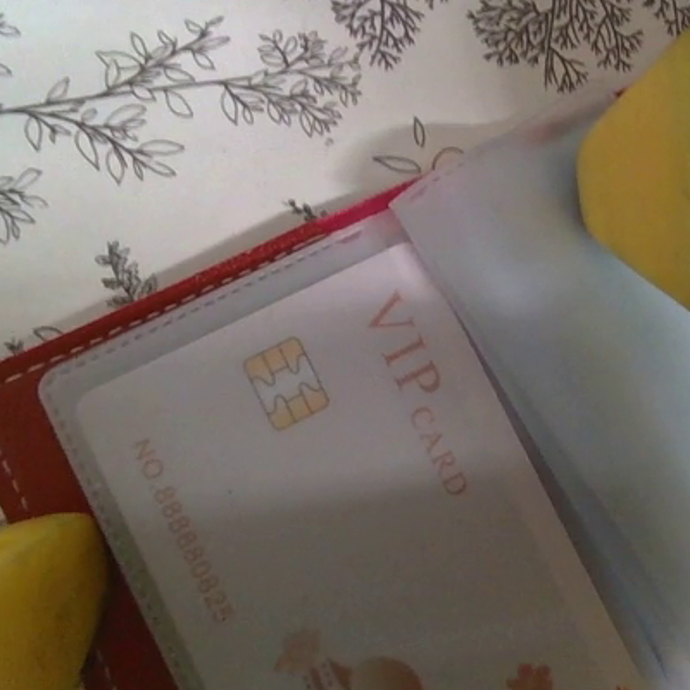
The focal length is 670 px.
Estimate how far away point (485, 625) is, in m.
0.10
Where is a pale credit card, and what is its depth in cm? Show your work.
Pixel: (347, 532)
Edge pixels: (180, 640), (530, 464)
Size in the image = √((530 − 180)² + (640 − 464)²) = 392 px
True size ≈ 5.6 cm
Distance from the camera = focal length × true size ÷ size in the image = 670 × 5.6 ÷ 392 = 9.6 cm
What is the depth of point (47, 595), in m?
0.08
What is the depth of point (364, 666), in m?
0.10
